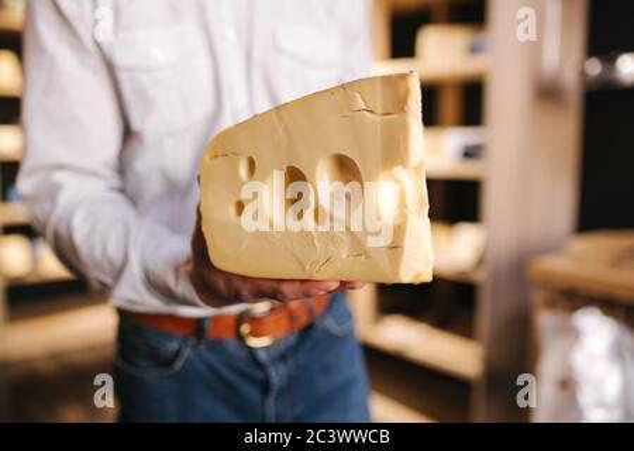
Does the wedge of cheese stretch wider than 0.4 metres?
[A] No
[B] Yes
A
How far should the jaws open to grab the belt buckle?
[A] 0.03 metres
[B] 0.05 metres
B
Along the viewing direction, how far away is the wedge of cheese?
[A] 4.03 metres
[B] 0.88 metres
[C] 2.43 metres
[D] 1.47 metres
B
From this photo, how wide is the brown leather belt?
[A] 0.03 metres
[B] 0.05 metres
B
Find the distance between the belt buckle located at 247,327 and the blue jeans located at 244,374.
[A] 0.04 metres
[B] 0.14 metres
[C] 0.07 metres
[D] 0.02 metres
C
